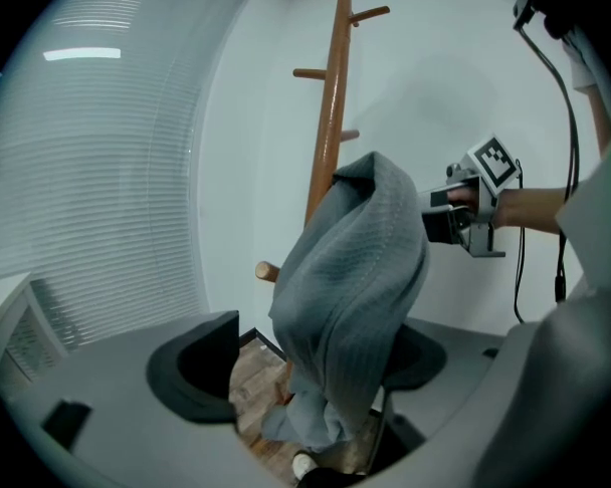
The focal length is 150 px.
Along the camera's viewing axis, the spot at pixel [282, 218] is 60 centimetres out.
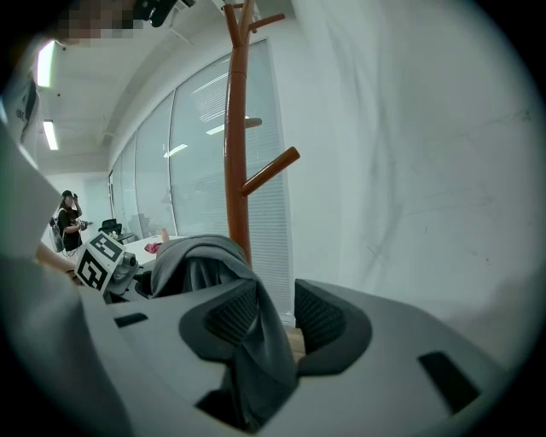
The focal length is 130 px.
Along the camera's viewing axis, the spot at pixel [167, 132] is 89 centimetres out.
